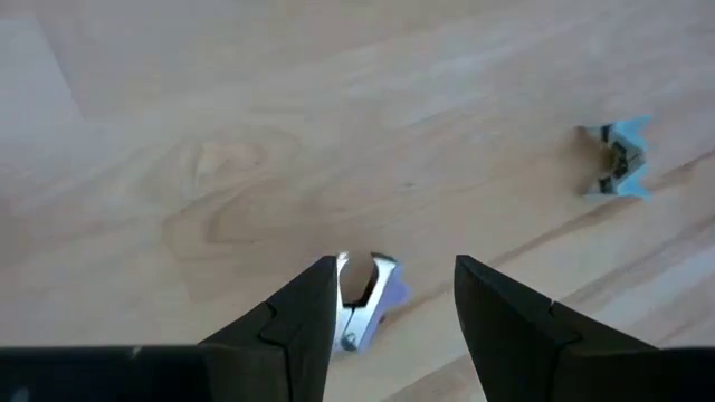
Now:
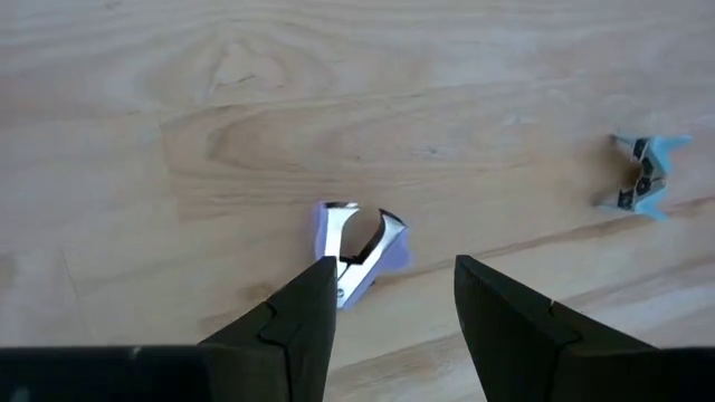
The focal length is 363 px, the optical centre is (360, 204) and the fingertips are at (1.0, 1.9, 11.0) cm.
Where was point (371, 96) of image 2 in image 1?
[340, 151]
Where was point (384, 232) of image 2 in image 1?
[379, 273]
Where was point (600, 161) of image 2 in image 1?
[574, 153]
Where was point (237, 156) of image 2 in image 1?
[232, 234]
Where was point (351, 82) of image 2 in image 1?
[318, 143]
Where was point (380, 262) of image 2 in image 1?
[382, 302]
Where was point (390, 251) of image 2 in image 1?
[388, 289]
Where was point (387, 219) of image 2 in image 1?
[378, 261]
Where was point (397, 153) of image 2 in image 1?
[376, 195]
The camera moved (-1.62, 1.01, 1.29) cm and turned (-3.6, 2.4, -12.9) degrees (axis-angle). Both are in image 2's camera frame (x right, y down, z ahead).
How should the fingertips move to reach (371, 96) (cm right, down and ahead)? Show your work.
In image 1: (340, 151)
Lens distortion: small
Corrected for the turn = (340, 151) rotated by (3.6, -2.4, 12.9) degrees = (340, 123)
Disparity in x = 340 - 371 = -31 px
Pixels from centre = 340 - 360 = -20 px
Depth = (focal length * move right - pixels from centre * move ahead) / disparity = (363 * (-1.62) - (-20) * 1.29) / (-31) = (-588.06 - (-25.8)) / (-31) = -562.26 / (-31) = 18.1 cm
Right of the camera = (x - centre x) * depth / focal length = (371 - 360) * 18.1 / 363 = 0.5 cm
Down from the camera = (y - centre y) * depth / focal length = (96 - 204) * 18.1 / 363 = -5.4 cm
Offset = (right, down, depth) - fingertips = (0.5, -5.4, 18.1) - (1.0, 1.9, 11.0) = (-0.5, -7.3, 7.1) cm
Would the fingertips close on that exact spot? no
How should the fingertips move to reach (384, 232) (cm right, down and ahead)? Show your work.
In image 1: (379, 273)
Lens distortion: small
Corrected for the turn = (379, 273) rotated by (3.6, -2.4, 12.9) degrees = (351, 251)
Disparity in x = 351 - 384 = -33 px
Pixels from centre = 351 - 360 = -9 px
Depth = (focal length * move right - pixels from centre * move ahead) / disparity = (363 * (-1.62) - (-9) * 1.29) / (-33) = (-588.06 - (-11.61)) / (-33) = -576.45 / (-33) = 17.5 cm
Right of the camera = (x - centre x) * depth / focal length = (384 - 360) * 17.5 / 363 = 1.2 cm
Down from the camera = (y - centre y) * depth / focal length = (232 - 204) * 17.5 / 363 = 1.3 cm
Offset = (right, down, depth) - fingertips = (1.2, 1.3, 17.5) - (1.0, 1.9, 11.0) = (0.2, -0.6, 6.5) cm
Would the fingertips close on that exact spot? no
